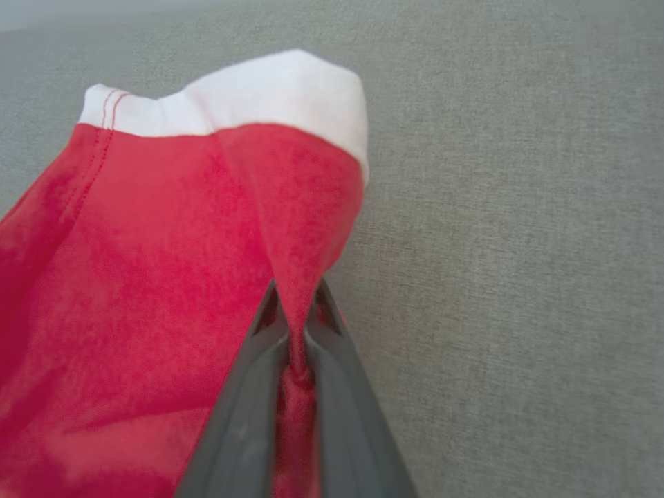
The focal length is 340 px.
From the lens, the garment at (142, 276) is about 6 in away.
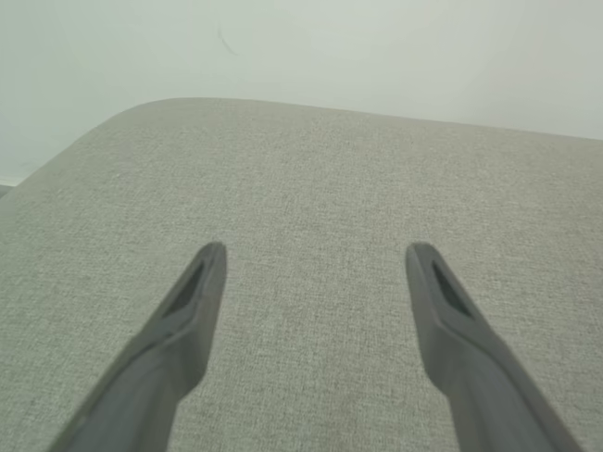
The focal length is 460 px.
From the lens, the spot at pixel (168, 178) is about 13 in away.
